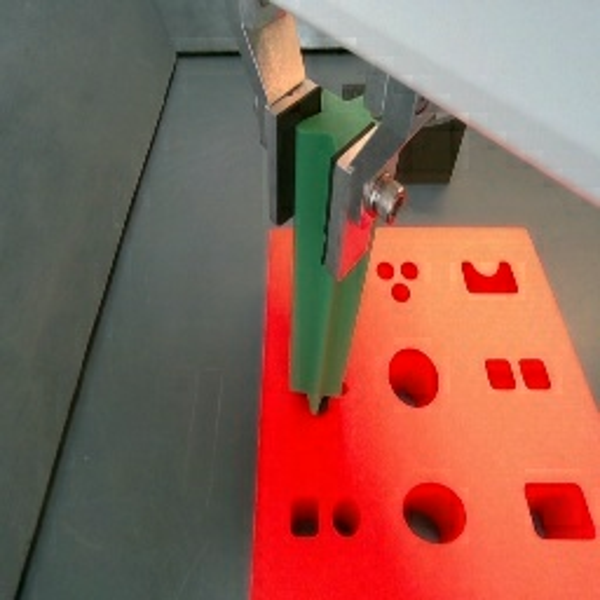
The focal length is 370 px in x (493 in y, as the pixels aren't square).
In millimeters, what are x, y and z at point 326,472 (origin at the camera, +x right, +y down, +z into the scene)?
(22, 81, 233)

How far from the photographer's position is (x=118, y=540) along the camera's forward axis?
0.861 feet

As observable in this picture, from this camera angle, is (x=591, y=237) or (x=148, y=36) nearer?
(x=591, y=237)

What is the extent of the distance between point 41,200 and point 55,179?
0.03 m

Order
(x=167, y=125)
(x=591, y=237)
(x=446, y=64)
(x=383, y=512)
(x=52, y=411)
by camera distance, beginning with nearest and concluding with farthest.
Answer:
1. (x=446, y=64)
2. (x=383, y=512)
3. (x=52, y=411)
4. (x=591, y=237)
5. (x=167, y=125)

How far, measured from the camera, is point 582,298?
0.35m

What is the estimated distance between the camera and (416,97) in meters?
0.09

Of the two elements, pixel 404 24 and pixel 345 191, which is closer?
pixel 404 24

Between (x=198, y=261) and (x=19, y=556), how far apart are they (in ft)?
0.75

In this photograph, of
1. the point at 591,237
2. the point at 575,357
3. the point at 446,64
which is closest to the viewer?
the point at 446,64

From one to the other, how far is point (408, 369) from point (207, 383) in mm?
168

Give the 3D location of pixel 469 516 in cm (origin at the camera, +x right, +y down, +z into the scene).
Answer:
(10.6, 9.6, 21.8)

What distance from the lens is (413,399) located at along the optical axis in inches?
11.64

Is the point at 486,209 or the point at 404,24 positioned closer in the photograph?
the point at 404,24

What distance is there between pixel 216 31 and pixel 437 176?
37.5 cm

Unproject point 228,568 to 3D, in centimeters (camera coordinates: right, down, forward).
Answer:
(-4.5, 13.8, 25.3)

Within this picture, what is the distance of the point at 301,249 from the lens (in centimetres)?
15.9

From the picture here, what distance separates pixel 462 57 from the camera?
66mm

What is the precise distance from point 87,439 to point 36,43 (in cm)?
30.6

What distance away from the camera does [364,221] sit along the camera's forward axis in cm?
12.0

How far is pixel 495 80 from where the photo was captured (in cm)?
6.4

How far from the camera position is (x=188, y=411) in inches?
12.06

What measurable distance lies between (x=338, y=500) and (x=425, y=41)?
0.665ft
